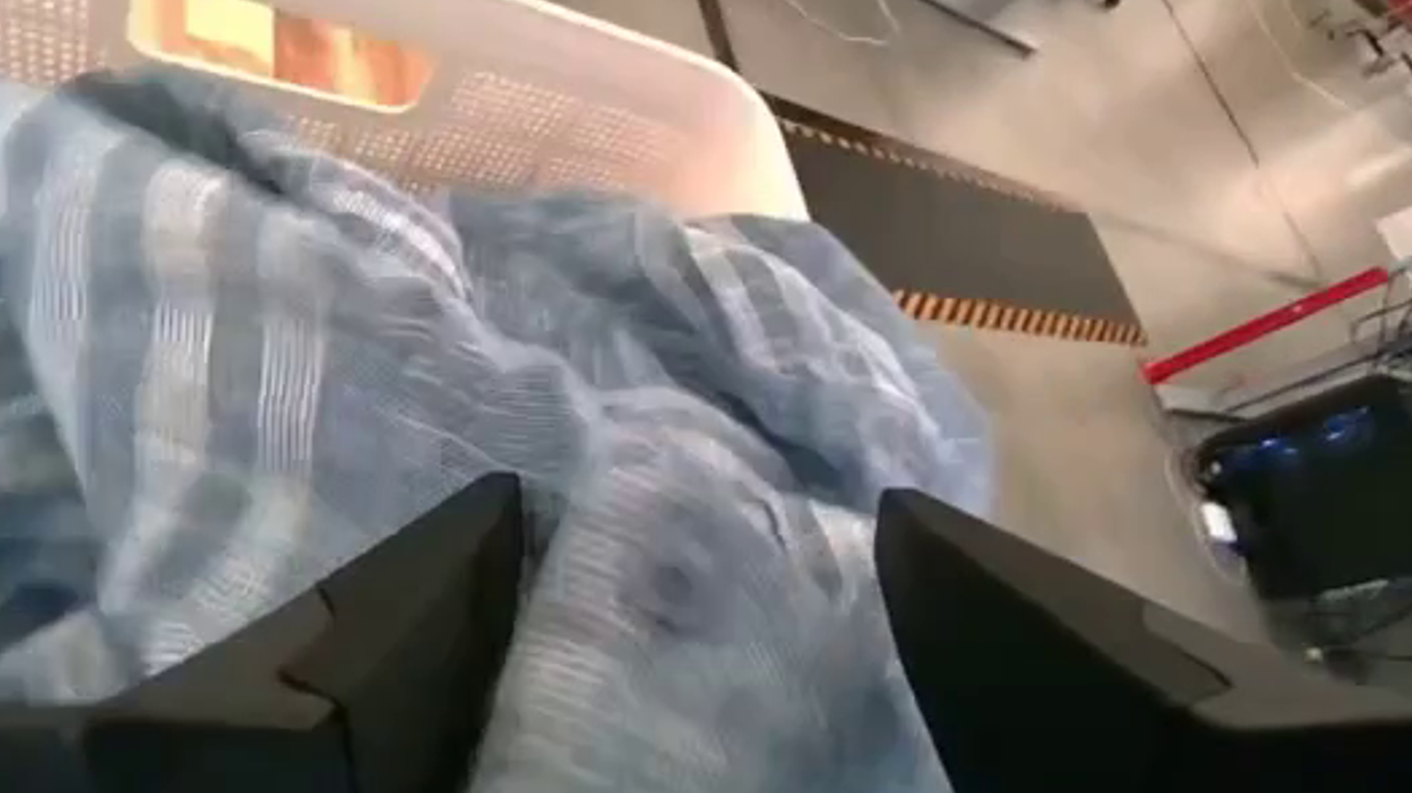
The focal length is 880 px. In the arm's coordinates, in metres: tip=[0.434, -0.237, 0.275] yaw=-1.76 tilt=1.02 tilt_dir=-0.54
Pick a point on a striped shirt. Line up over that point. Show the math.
Striped shirt: at (668, 614)
Spot straight below the gripper: (691, 545)
Offset right in the picture ≈ -0.003 m
Offset up in the picture ≈ -0.009 m
Picture right, in the arm's axes = (cos(yaw), sin(yaw)) = (cos(-1.76), sin(-1.76)) = (-0.188, -0.982)
Picture up, in the arm's axes = (-sin(yaw), cos(yaw)) = (0.982, -0.188)
Move = offset right × picture right + offset up × picture up = -0.003 × (-0.188, -0.982) + (-0.009) × (0.982, -0.188) = (-0.008, 0.005) m
Goal = tip + move = (0.434, -0.237) + (-0.008, 0.005) = (0.426, -0.232) m
Distance to move = √((-0.008)² + 0.005²) = 0.009 m
Already lined up (within 0.02 m)? 0.009 < 0.02, so yes
